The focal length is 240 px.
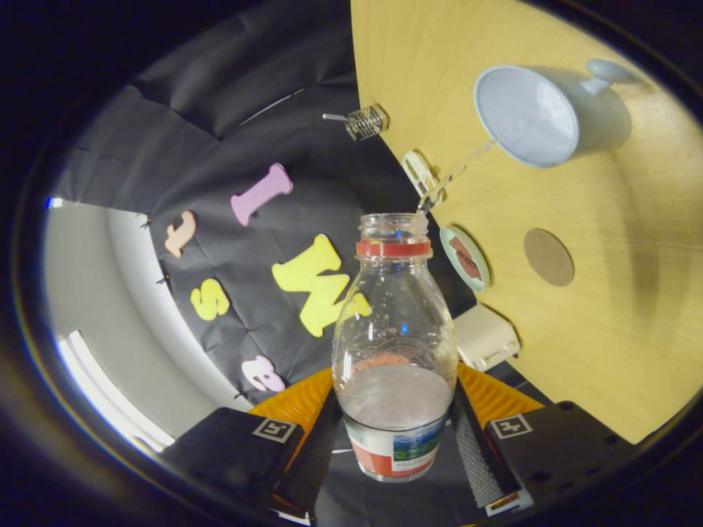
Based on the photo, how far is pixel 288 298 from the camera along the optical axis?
0.920m

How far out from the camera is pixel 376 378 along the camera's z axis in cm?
9.0

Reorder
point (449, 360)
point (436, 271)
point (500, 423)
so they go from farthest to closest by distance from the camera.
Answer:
point (436, 271) > point (449, 360) > point (500, 423)

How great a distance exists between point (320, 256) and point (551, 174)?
0.761m

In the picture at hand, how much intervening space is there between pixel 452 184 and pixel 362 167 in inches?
16.60

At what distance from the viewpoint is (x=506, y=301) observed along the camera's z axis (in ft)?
1.752

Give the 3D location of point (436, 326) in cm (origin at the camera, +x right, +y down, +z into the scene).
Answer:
(3.5, 3.0, 9.3)

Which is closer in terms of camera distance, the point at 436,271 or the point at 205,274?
the point at 436,271

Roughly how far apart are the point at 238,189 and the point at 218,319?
0.701 meters

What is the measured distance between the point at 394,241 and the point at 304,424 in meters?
0.098

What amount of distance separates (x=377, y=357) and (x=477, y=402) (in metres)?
0.054

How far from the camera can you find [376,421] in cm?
8.5

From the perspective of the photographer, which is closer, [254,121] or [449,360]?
[449,360]

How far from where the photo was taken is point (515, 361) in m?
0.657

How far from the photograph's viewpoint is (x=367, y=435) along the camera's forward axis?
8.8 cm

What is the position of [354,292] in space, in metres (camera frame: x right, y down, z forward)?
(0.001, 0.015, 0.105)

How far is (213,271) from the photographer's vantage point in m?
1.003

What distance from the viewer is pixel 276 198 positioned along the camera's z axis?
0.876 m

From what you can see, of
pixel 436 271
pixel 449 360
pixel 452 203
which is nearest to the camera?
pixel 449 360

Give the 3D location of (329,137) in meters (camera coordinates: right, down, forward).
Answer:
(-0.107, -0.552, 0.801)

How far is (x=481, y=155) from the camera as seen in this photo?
28.4 centimetres

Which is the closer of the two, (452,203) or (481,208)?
(481,208)

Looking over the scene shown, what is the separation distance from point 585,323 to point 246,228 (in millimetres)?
1092
